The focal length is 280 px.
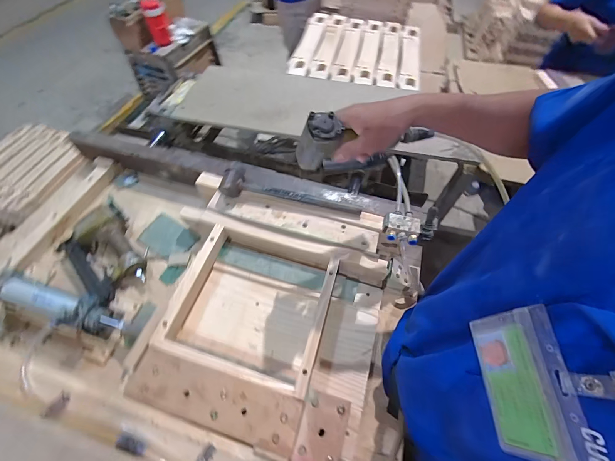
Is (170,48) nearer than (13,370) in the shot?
No

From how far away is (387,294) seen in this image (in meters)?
0.635

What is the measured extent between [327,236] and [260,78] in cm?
59.0

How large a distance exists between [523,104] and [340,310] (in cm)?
45.7

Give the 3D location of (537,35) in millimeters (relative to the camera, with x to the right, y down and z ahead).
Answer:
(1416, -1204, 1778)

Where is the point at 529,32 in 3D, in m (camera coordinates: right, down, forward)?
(1.373, -1.222, 1.783)

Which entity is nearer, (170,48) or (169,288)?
(169,288)

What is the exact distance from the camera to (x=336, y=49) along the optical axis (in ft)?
3.770

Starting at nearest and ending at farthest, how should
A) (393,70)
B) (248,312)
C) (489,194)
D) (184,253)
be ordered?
1. (248,312)
2. (184,253)
3. (393,70)
4. (489,194)

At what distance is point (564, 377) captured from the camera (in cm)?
19.0

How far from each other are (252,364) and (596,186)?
1.733 ft

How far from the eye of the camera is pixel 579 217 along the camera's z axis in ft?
0.724

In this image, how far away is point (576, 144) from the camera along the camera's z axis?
0.266 meters

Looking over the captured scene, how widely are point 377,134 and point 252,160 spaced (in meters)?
0.507

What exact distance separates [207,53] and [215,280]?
209.8 cm

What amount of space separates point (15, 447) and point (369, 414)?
1.682ft

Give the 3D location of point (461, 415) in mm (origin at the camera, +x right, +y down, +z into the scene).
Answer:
(159, 191, 295)

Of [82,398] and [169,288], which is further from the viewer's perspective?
[169,288]

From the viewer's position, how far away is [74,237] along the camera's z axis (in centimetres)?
63.1

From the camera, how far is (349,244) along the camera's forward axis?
61.7 centimetres

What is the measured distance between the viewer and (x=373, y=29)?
3.706ft

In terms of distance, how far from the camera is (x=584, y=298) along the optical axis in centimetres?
19.0

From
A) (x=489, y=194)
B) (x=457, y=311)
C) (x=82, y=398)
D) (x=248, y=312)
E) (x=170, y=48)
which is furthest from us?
(x=170, y=48)
